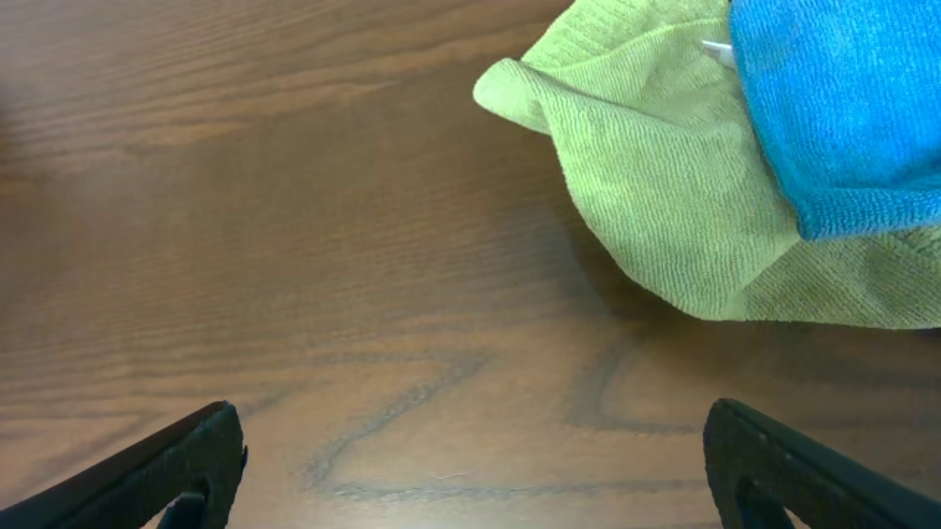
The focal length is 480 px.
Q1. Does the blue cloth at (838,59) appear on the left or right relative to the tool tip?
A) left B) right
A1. B

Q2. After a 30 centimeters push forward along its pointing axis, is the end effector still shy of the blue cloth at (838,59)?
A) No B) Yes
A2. A

